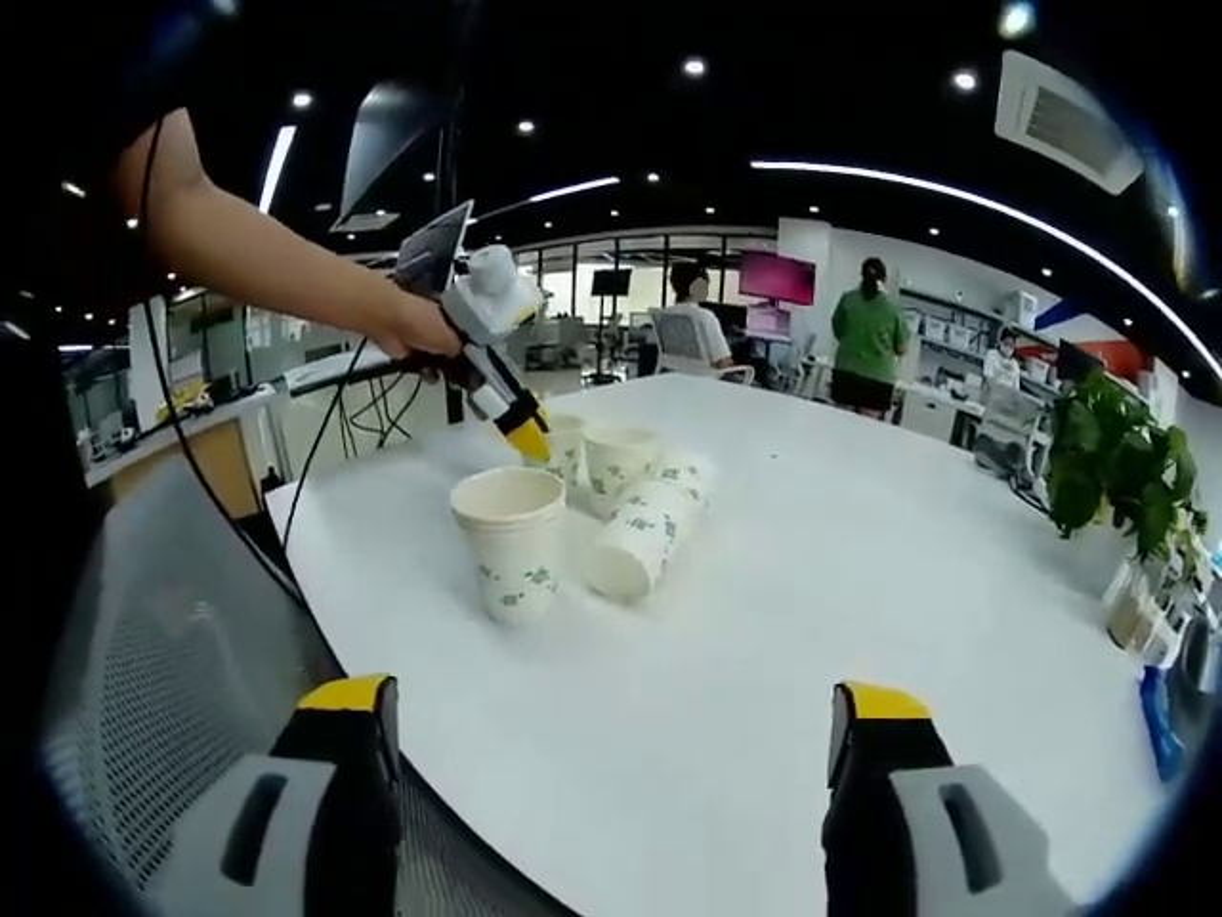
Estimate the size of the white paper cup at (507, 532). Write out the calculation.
Real size: about 11.0 cm
Opposite edges: (507, 469), (507, 621)
Size in pixels = 621 - 469 = 152 px
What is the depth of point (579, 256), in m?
5.251
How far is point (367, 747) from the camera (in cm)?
6.2
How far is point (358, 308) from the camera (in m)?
0.263
